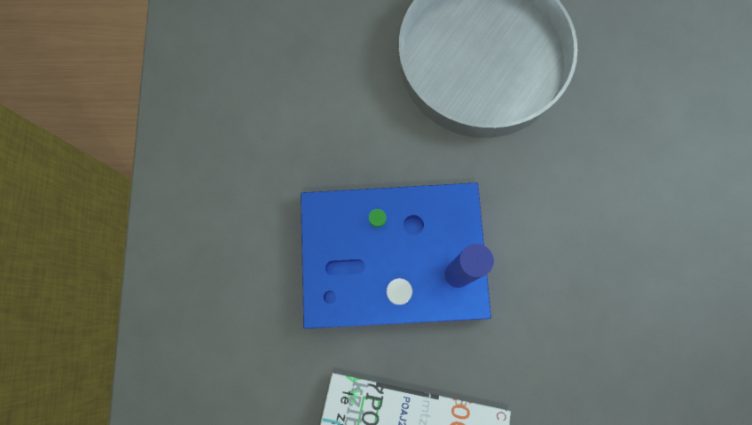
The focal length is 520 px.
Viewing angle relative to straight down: 12 degrees
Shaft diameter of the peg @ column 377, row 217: 0.4 inches
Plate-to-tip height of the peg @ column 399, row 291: 0.4 inches
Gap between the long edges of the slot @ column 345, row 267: 0.4 inches
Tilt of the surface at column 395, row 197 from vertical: 90 degrees
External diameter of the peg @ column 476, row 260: 0.6 inches
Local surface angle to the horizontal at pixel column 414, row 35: 0 degrees
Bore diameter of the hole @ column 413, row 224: 0.5 inches
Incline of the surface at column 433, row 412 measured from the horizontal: 12 degrees
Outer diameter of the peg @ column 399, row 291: 0.6 inches
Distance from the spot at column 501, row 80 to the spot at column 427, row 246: 4.9 inches
